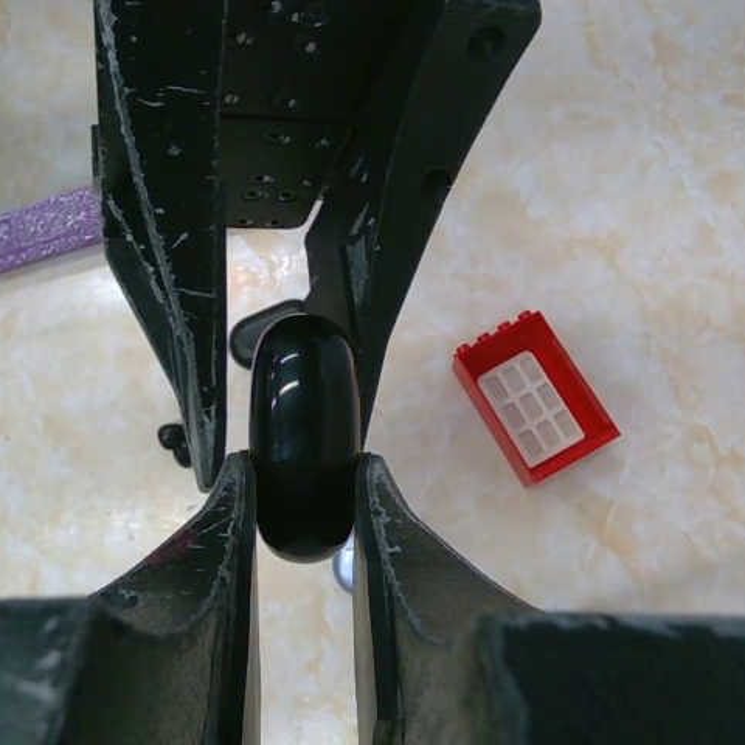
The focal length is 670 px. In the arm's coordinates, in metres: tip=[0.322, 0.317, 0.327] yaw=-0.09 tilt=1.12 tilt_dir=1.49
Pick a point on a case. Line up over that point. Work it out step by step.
Case: pixel (301, 419)
Where the gripper would land: (334, 525)
Error right in the picture ≈ -0.002 m
Error up in the picture ≈ 0.007 m
Picture right, in the arm's axes = (cos(yaw), sin(yaw)) = (cos(-0.09), sin(-0.09)) = (0.996, -0.090)
Picture up, in the arm's axes = (-sin(yaw), cos(yaw)) = (0.090, 0.996)
Move = error right × picture right + error up × picture up = -0.002 × (0.996, -0.090) + 0.007 × (0.090, 0.996) = (-0.001, 0.007) m
Goal = tip + move = (0.322, 0.317) + (-0.001, 0.007) = (0.321, 0.324) m
Distance to move = √((-0.001)² + 0.007²) = 0.007 m
Lined up to begin with (within 0.02 m)? 0.007 < 0.02, so yes
